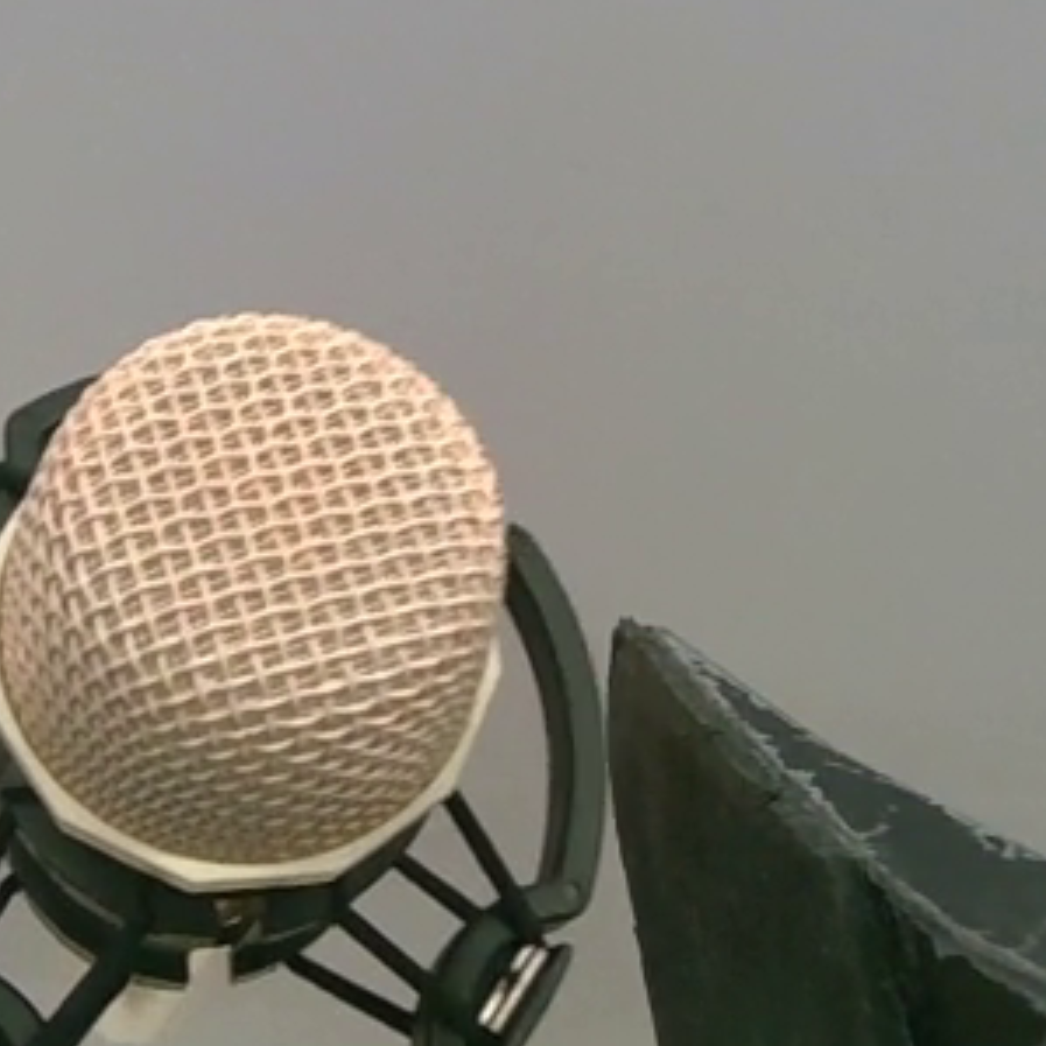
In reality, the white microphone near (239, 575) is 4 centimetres wide.
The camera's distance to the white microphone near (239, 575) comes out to 12 centimetres.
